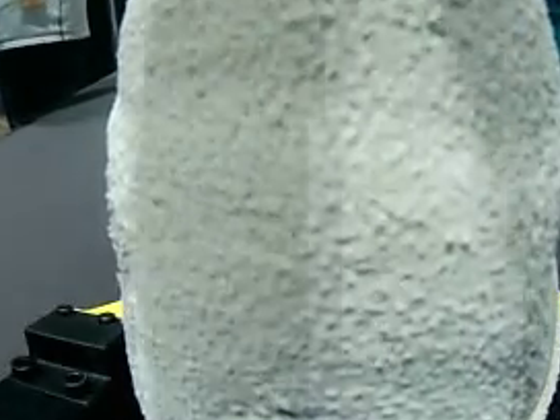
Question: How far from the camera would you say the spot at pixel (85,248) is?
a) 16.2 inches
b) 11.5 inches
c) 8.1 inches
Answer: c) 8.1 inches

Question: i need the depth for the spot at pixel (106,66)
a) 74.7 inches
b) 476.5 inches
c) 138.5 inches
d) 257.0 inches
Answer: a) 74.7 inches

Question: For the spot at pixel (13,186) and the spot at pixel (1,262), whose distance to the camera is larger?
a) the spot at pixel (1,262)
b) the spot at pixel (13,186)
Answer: b) the spot at pixel (13,186)

